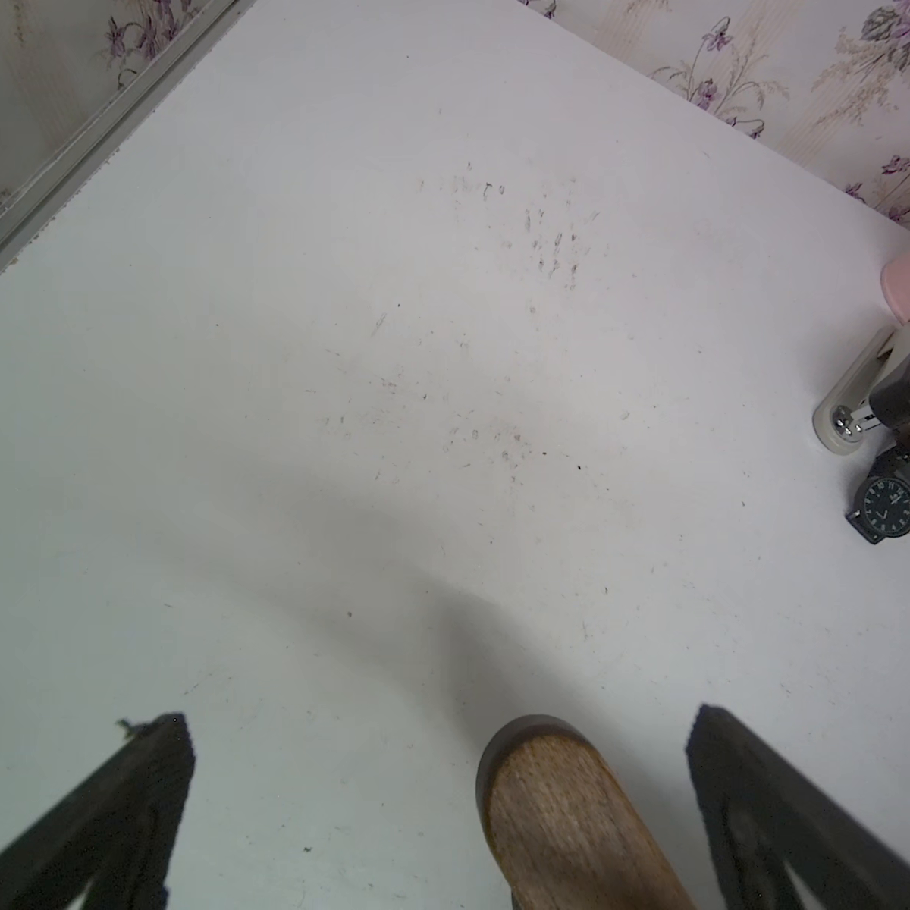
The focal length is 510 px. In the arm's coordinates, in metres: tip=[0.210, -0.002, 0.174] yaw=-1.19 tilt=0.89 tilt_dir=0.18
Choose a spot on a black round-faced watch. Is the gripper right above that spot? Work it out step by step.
Black round-faced watch: at (889, 505)
Spot straight below the gripper: (359, 701)
Error right in the image ≈ 0.358 m
Error up in the image ≈ 0.112 m
Image right, in the arm's axes = (cos(yaw), sin(yaw)) = (cos(-1.19), sin(-1.19)) = (0.372, -0.928)
Image up, in the arm's axes = (-sin(yaw), cos(yaw)) = (0.928, 0.372)
Move = error right * image right + error up * image up = 0.358 * (0.372, -0.928) + 0.112 * (0.928, 0.372) = (0.237, -0.291) m
Target = tip + move = (0.210, -0.002) + (0.237, -0.291) = (0.447, -0.293) m
Distance to move = sqrt(0.237^2 + (-0.291)^2) = 0.375 m
Lined up (within 0.02 m)? 0.375 >= 0.02, so no
